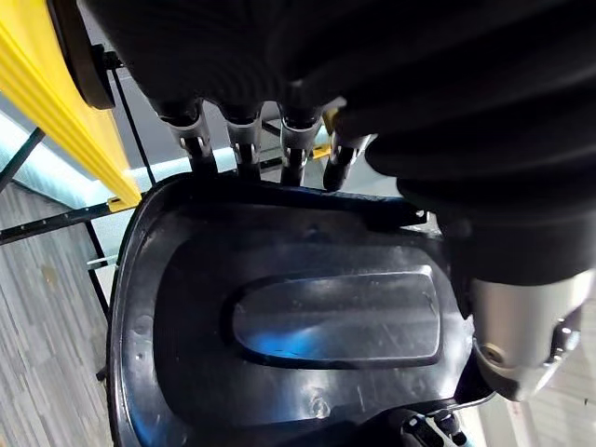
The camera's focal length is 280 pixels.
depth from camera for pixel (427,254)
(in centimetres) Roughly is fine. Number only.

17

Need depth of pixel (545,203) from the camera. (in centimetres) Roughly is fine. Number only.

5

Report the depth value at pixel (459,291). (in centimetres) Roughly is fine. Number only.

8

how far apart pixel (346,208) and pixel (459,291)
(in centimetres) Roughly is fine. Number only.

8

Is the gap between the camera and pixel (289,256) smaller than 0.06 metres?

No

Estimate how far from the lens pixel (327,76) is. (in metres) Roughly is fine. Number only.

0.06

